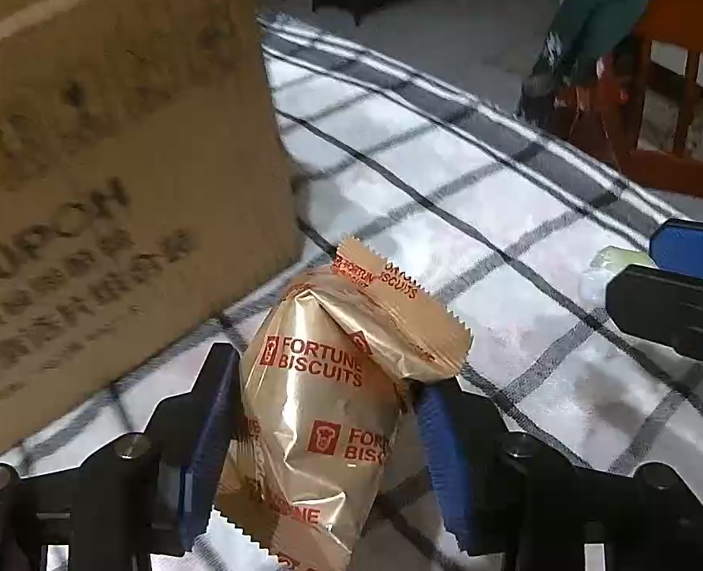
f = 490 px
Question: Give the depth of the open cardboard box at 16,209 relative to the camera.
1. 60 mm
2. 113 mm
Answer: 2.

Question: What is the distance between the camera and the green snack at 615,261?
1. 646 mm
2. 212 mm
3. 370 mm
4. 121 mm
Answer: 4.

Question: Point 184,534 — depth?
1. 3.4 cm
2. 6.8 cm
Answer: 2.

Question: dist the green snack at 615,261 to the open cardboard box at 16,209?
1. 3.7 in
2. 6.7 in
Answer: 2.

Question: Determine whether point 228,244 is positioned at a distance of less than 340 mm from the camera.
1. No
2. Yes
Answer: 2.

